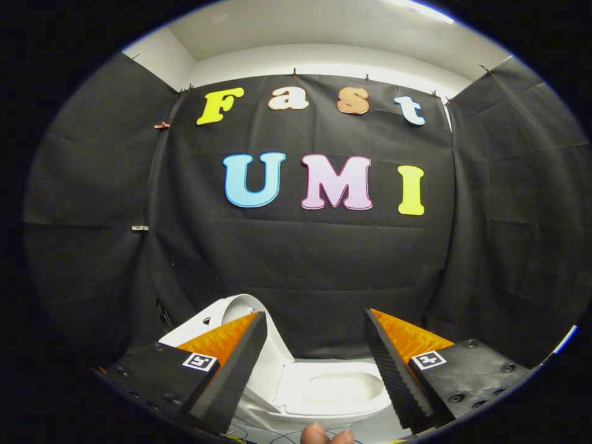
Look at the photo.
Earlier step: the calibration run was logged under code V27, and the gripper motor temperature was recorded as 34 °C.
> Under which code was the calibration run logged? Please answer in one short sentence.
The calibration run was logged under code V27.
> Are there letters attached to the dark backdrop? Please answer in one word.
Yes
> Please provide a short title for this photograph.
Gripper Facing a Toilet and Colourful Letters
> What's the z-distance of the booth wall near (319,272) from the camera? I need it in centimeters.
About 93.2cm
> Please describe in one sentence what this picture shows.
A fisheye view shows a two-jaw gripper with orange parts in front of a white toilet, with black curtains behind it bearing colourful letters that spell "Fast UMI".
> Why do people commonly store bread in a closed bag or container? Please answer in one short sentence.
A closed bag or container keeps the bread from drying out quickly.
